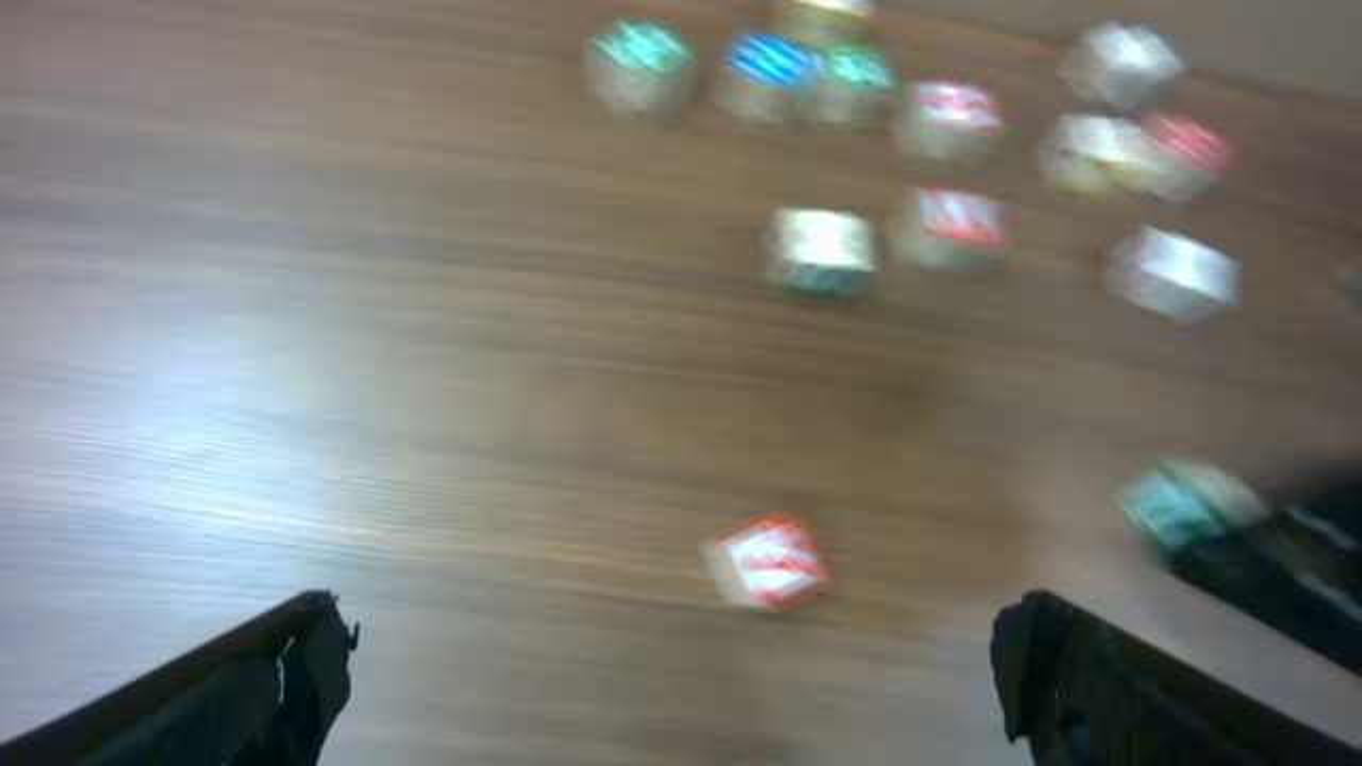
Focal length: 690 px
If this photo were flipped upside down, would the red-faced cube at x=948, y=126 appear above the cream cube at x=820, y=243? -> no
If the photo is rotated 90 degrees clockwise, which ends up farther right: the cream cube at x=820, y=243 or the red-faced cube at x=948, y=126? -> the red-faced cube
